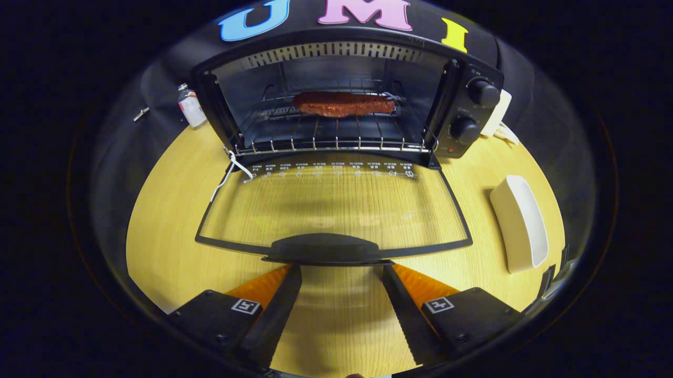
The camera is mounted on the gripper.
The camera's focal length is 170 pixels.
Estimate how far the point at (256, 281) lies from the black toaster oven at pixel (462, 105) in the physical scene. 26.9 centimeters
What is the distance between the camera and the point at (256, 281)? 10.1 centimeters
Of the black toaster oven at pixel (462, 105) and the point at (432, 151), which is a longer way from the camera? the point at (432, 151)
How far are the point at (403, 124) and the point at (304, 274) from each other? 26.6 centimeters
